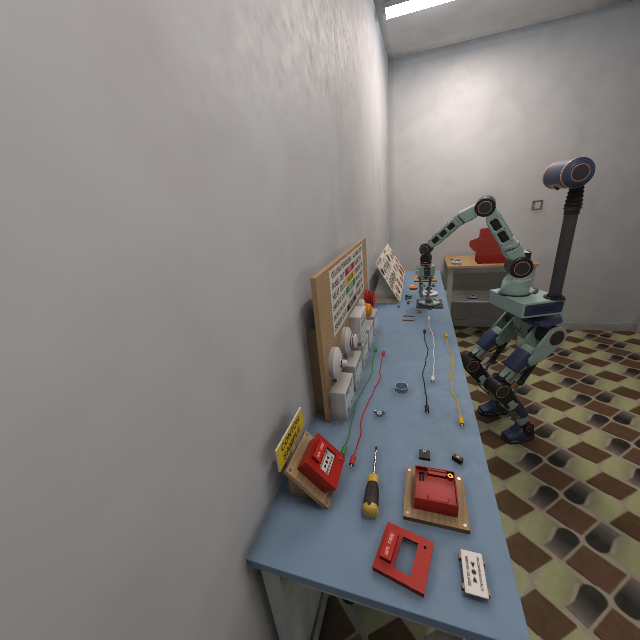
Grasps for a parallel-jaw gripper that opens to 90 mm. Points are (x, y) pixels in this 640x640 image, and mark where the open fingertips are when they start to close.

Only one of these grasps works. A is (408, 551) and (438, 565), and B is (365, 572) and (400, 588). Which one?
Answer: A

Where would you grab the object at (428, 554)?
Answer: [[374, 539], [405, 555]]

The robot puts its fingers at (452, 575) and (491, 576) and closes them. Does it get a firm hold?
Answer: Yes

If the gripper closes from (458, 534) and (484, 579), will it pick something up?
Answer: No

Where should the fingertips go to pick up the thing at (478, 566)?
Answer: [[454, 568], [492, 578]]

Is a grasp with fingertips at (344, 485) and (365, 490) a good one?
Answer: No

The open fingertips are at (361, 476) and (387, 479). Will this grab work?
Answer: No

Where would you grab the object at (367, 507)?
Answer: [[361, 495], [383, 498]]

